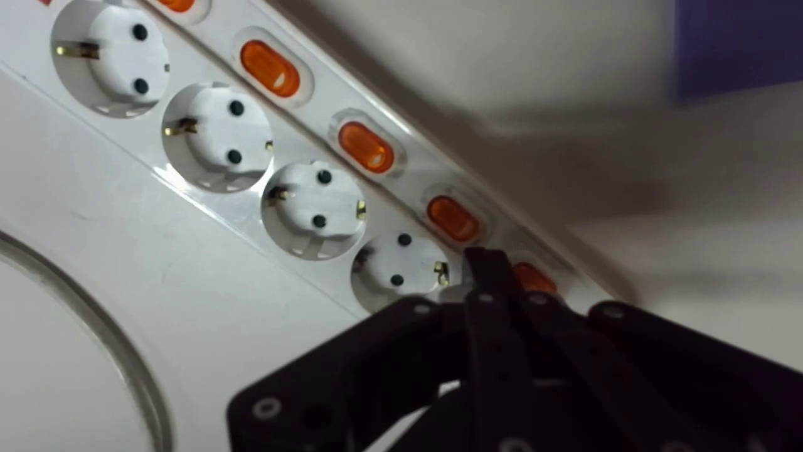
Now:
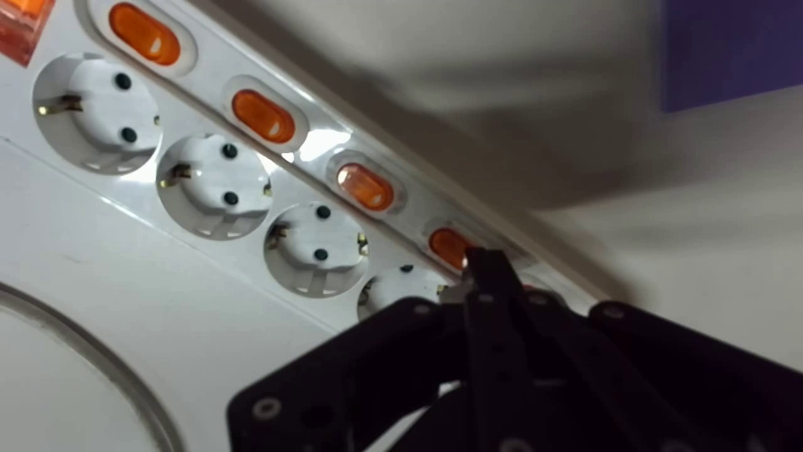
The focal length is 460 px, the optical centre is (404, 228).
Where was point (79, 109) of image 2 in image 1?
[96, 57]
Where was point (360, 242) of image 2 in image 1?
[359, 210]
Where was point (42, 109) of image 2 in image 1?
[60, 49]
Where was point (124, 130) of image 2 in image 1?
[137, 81]
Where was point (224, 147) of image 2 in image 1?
[232, 104]
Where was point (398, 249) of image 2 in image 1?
[396, 215]
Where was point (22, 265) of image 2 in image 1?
[29, 218]
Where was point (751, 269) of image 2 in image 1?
[763, 273]
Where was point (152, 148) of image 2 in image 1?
[160, 97]
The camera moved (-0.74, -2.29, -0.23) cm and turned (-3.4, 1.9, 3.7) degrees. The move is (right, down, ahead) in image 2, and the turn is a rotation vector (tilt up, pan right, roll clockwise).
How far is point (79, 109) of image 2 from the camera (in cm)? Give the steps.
Same point in image 1: (96, 57)
Lens distortion: small
Corrected for the turn = (96, 57) rotated by (3.4, -1.9, -3.7) degrees = (54, 43)
Shift in y = 43 − 109 = -66 px
Pixels from centre = 43 − 228 = -185 px
Depth = (focal length × move down − pixels from centre × move ahead) / shift = (460 × (-2.29) − (-185) × (-0.23)) / (-66) = (-1053.4 − 42.55) / (-66) = -1095.95 / (-66) = 16.6 cm
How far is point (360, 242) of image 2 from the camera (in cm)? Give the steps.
Same point in image 1: (359, 210)
Lens distortion: small
Corrected for the turn = (359, 210) rotated by (3.4, -1.9, -3.7) degrees = (341, 186)
Shift in y = 186 − 242 = -56 px
Pixels from centre = 186 − 228 = -42 px
Depth = (focal length × move down − pixels from centre × move ahead) / shift = (460 × (-2.29) − (-42) × (-0.23)) / (-56) = (-1053.4 − 9.66) / (-56) = -1063.06 / (-56) = 19.0 cm
